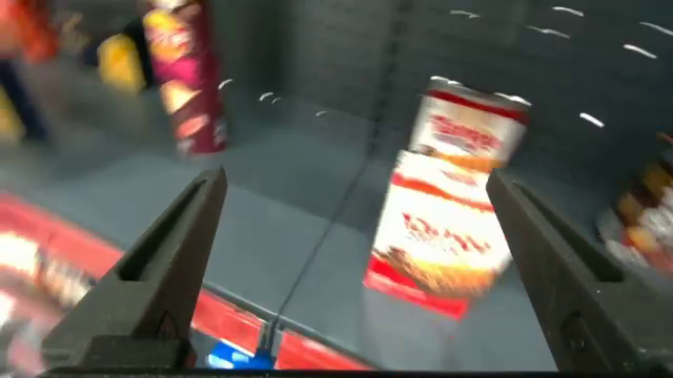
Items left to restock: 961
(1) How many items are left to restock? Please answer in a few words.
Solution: 961 items
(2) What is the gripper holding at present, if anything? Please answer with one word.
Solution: Nothing
(3) Depth estimate for the point at pixel (447, 226), please. In inches, please.
Solution: 9.9
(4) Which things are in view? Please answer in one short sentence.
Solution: Red and white packets, a tall dark red container, other blurry colourful items, a dark grey shelf with a red strip along its edge, and two gripper fingers are in view.
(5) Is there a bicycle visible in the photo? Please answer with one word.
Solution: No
(6) Length of the straight line joining the point at pixel (447, 226) and pixel (182, 310)? In inches, please.
Solution: 8.1
